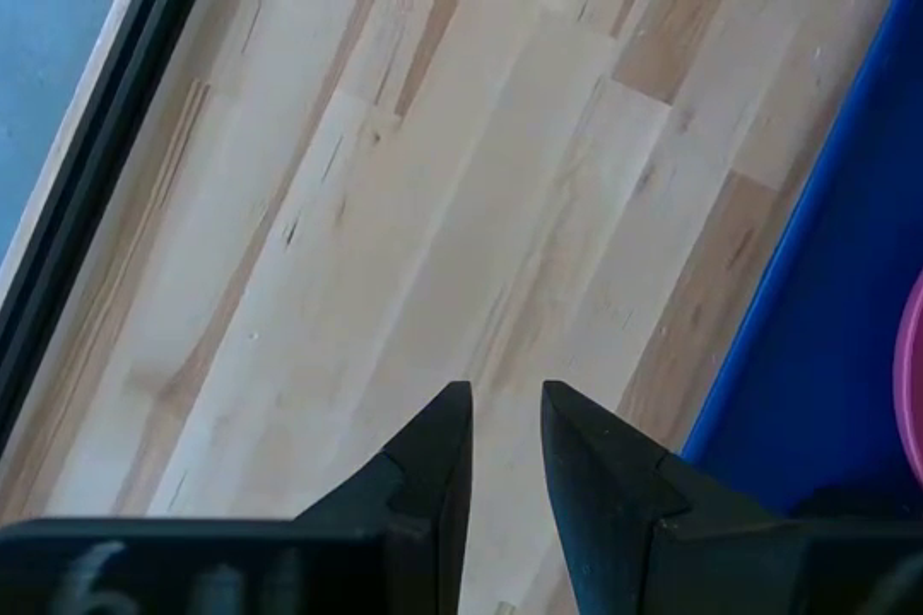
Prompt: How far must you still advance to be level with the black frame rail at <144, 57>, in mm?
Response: 247

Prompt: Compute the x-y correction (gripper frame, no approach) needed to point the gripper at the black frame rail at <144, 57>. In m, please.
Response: left: 0.193, up: 0.086

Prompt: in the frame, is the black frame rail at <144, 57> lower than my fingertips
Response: no

